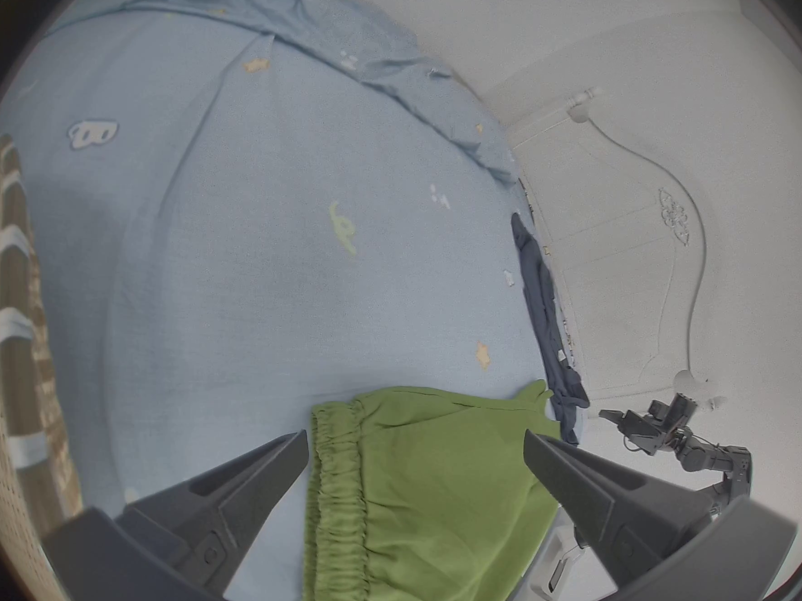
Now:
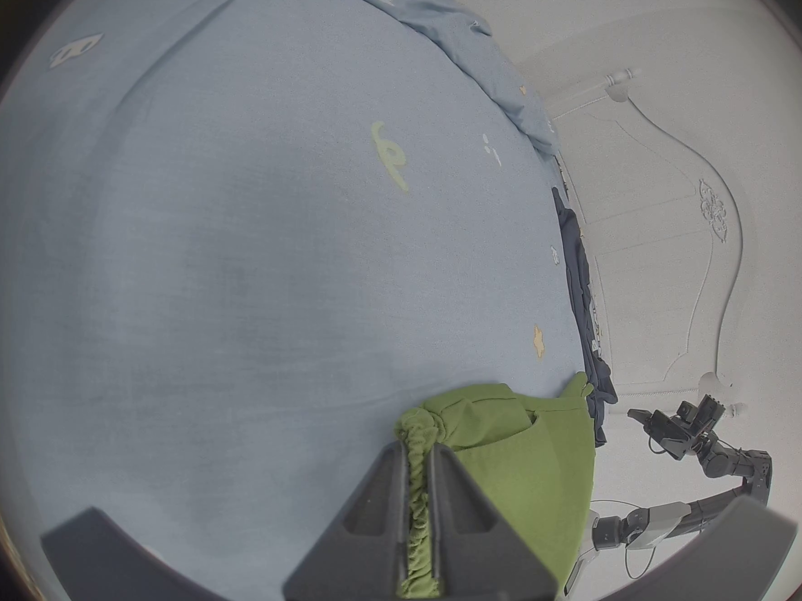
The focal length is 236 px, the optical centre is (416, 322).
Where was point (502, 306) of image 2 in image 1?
[440, 329]
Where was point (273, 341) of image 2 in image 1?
[271, 358]
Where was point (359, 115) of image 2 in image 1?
[320, 200]
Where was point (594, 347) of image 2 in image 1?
[562, 357]
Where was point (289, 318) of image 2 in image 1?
[279, 346]
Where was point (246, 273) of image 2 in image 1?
[255, 321]
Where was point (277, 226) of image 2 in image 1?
[270, 292]
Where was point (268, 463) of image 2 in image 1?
[267, 428]
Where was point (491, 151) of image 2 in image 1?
[440, 197]
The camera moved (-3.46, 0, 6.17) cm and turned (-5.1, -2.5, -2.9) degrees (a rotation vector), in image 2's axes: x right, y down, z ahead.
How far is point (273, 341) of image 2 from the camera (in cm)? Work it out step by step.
Same point in image 1: (271, 358)
Lens distortion: too large to triangulate
Estimated depth ~ 7.2 cm
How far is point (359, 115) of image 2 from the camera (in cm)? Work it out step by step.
Same point in image 1: (320, 200)
Lens distortion: too large to triangulate
Estimated depth ~ 11.0 cm
